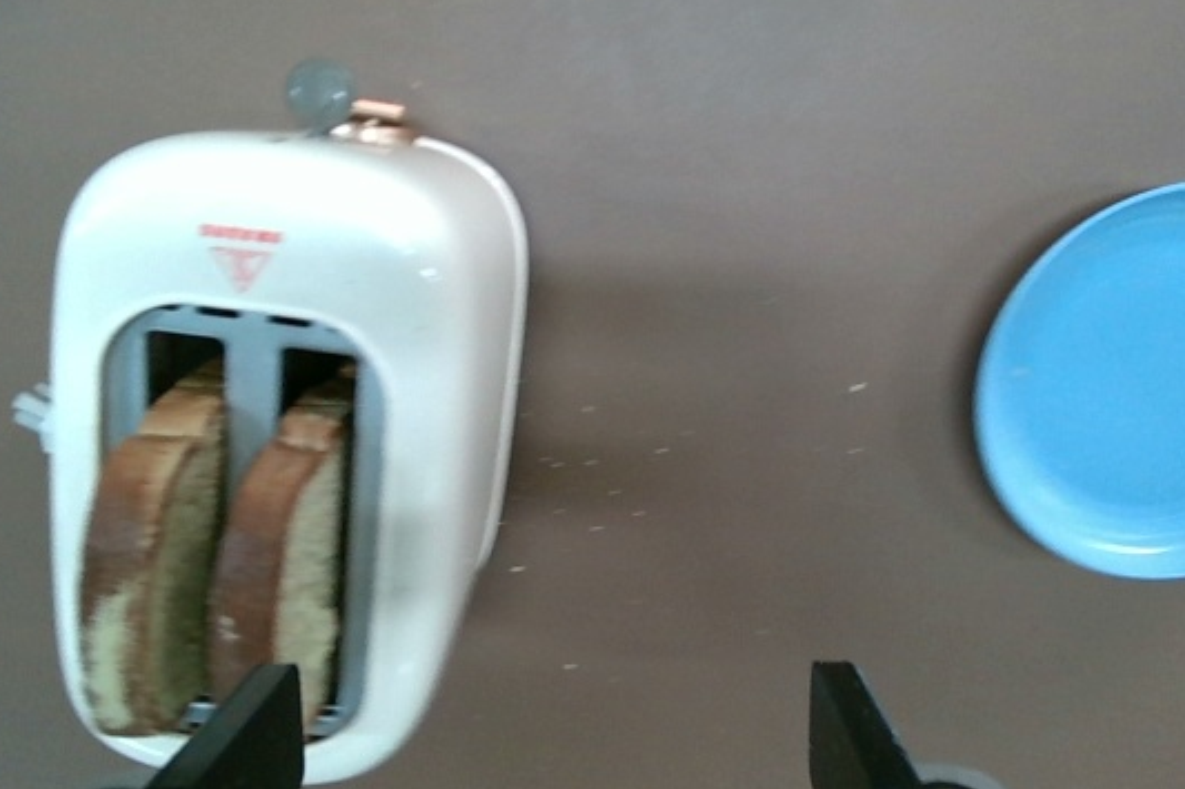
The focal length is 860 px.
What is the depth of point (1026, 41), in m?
0.397
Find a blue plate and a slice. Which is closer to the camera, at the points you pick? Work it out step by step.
Blue plate: pixel (1148, 401), depth ≈ 43.2 cm
Slice: pixel (150, 545), depth ≈ 23.4 cm
Depths: 23.4 < 43.2
Closer to the camera: slice
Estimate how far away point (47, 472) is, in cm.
44.1
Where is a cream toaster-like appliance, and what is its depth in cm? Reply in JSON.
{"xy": [267, 265], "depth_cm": 25.4}
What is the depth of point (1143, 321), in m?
0.422
